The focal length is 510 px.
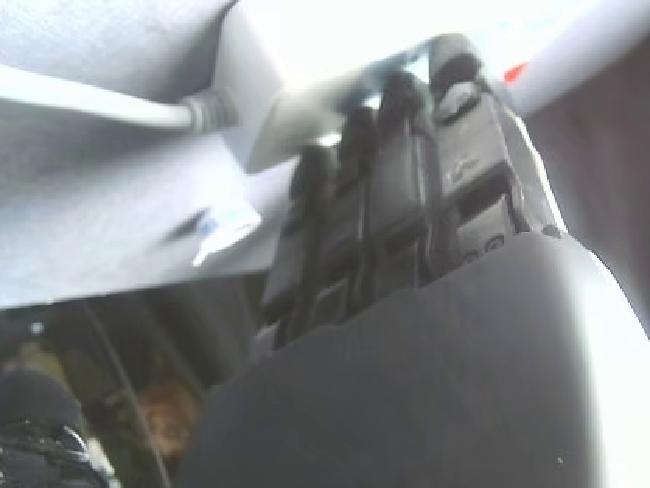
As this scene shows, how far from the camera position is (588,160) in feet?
2.579

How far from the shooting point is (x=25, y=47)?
0.120 metres

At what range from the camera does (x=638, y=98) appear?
728 millimetres

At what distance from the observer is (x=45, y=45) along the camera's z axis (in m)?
0.123

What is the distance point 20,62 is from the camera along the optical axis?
124mm

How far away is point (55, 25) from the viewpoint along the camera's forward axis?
11.9 cm

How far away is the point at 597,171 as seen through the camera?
77.8cm
